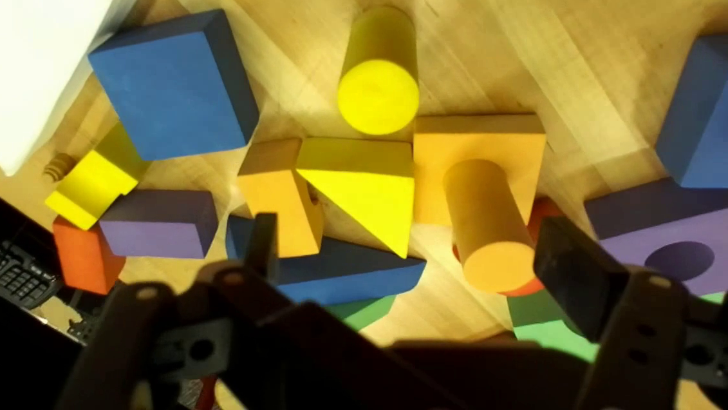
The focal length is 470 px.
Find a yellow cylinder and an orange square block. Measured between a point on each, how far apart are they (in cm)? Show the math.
Yellow cylinder: at (378, 95), depth ≈ 21.5 cm
Orange square block: at (431, 171), depth ≈ 30.0 cm
Difference in the image plane ≈ 5.5 cm
Depth difference = 30.0 − 21.5 = 8.5 cm
Distance = √(difference in the image plane² + depth difference²) = √(5.5² + 8.5²) = 10.1 cm
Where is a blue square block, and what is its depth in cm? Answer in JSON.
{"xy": [172, 94], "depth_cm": 27.4}
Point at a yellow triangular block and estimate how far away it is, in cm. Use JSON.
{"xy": [375, 200], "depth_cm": 30.0}
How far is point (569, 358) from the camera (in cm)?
9.2
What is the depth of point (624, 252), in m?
0.301
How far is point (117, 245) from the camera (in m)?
0.361
